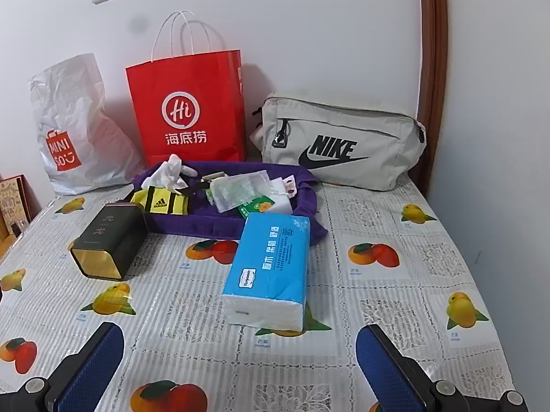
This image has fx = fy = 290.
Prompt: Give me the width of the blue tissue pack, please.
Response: 0.086 m

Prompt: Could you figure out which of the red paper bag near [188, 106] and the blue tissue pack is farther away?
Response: the red paper bag

